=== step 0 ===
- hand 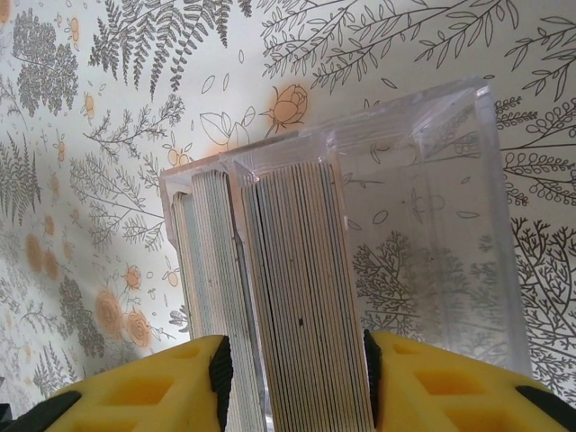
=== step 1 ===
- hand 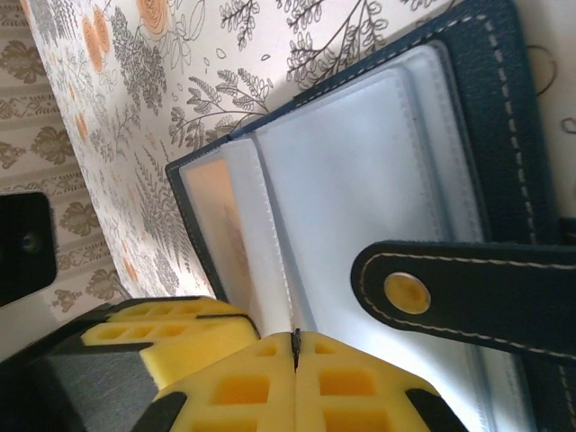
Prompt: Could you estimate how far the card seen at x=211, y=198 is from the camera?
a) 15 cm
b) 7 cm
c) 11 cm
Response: a

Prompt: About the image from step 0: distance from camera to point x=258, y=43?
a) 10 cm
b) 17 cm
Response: b

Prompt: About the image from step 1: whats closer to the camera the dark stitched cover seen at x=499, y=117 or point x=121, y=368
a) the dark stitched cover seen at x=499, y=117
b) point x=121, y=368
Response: a

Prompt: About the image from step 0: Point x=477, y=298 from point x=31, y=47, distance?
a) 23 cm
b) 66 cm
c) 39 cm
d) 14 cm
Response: c

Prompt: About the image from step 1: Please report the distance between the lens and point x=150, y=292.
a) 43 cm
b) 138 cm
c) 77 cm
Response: a

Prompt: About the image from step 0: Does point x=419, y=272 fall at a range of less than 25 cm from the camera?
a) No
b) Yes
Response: b

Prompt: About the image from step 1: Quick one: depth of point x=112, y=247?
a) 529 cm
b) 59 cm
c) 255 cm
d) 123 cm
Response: b

